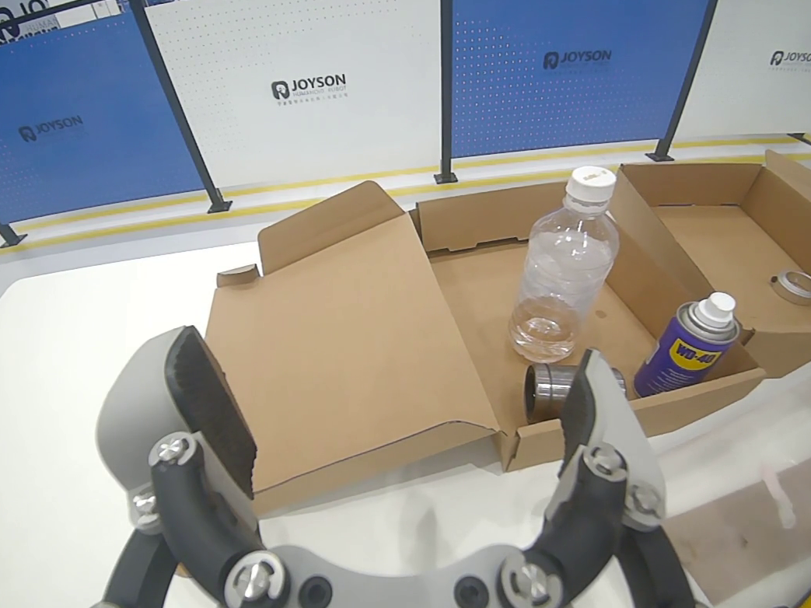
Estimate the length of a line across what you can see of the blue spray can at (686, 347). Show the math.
Actual span ≈ 4.2 cm
Edges: (665, 329), (709, 367)
Apparent span = √((709 - 665)² + (367 - 329)²) = 58 px
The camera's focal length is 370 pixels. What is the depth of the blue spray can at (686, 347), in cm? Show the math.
Distance from the camera = focal length × actual span / apparent span = 370 × 4.2 / 58 = 26.8 cm
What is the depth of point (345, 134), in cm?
211.7
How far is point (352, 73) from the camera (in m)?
1.90
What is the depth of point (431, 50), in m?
1.86
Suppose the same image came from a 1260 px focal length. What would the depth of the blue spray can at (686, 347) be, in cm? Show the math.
Distance from the camera = focal length × actual span / apparent span = 1260 × 4.2 / 58 = 91.2 cm
